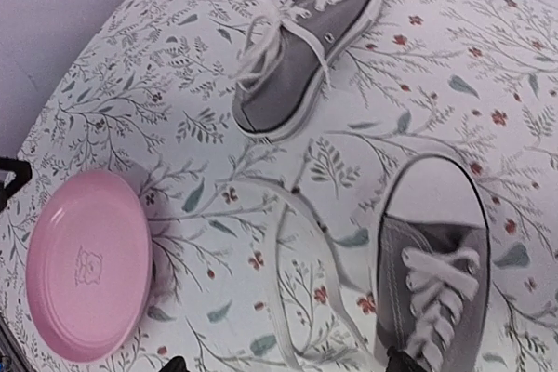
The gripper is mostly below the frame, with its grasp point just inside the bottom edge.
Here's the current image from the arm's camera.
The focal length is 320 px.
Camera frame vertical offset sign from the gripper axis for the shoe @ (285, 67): up
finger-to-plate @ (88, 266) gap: 0.280 metres
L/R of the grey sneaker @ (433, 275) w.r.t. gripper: right
